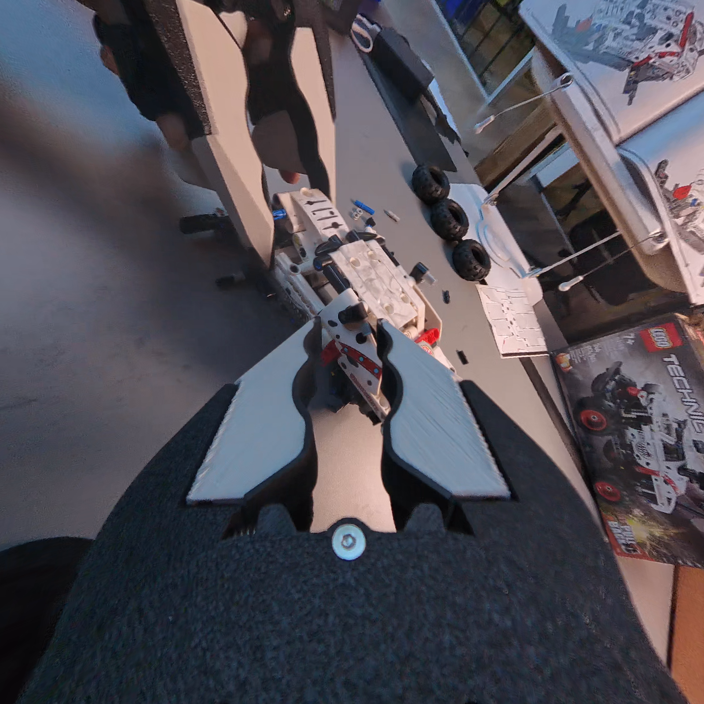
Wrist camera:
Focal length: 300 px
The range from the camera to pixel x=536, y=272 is 0.459m.
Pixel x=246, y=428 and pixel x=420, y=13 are 4.559m apart.
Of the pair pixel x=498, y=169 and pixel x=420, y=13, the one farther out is pixel x=420, y=13.
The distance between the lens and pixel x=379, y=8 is 0.546m.
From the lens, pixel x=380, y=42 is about 0.447m away.
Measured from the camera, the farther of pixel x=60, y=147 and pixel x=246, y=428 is pixel x=60, y=147.
